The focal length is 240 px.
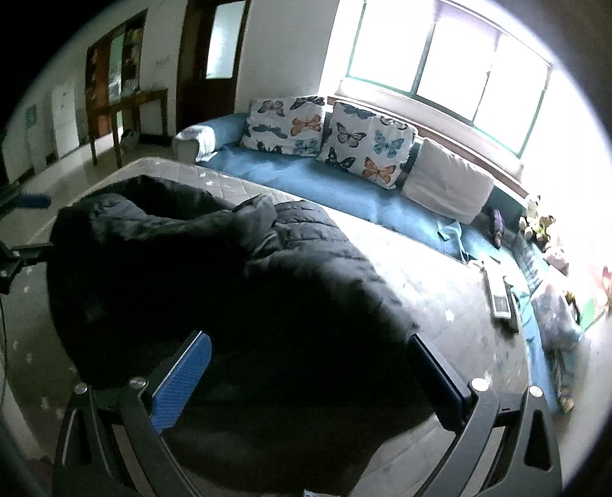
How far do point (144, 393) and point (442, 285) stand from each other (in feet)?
1.51

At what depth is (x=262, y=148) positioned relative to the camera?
1383 millimetres

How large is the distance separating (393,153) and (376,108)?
2.150 ft

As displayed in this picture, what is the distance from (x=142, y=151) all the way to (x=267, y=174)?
5.711ft

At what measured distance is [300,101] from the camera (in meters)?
1.26

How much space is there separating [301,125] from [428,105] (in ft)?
3.77

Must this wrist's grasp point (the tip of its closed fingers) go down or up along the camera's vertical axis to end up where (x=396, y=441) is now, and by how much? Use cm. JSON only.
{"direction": "down", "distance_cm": 16.4}

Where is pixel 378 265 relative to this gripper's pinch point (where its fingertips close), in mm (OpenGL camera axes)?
(122, 32, -270)

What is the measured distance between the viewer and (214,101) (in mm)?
1558

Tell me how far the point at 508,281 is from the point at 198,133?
1462 millimetres

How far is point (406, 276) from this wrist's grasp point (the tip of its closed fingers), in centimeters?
31.6

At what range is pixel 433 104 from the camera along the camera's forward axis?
1.43 m

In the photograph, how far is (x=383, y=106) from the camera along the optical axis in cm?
155.0

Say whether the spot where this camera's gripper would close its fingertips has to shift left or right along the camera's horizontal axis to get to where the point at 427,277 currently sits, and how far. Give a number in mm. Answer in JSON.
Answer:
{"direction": "right", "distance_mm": 221}

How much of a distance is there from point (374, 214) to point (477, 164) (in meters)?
1.06

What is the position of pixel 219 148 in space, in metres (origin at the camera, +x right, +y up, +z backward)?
(-0.537, 0.695, -1.228)

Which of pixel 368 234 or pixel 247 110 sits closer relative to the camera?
pixel 368 234

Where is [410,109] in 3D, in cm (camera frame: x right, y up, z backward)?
(83.3, 124.5, -147.2)

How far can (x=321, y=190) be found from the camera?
1.15m

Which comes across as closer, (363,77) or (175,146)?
(175,146)

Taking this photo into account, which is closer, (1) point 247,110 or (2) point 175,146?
(2) point 175,146

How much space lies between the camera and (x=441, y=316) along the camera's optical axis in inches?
13.44

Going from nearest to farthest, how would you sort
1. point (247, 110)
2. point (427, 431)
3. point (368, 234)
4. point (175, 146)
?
point (427, 431) < point (368, 234) < point (175, 146) < point (247, 110)

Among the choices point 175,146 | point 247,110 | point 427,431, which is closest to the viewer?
point 427,431

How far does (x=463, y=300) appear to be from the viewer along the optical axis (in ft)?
1.24

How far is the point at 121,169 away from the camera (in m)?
0.48

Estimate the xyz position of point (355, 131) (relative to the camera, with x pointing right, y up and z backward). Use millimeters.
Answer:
(286, 799, -1246)
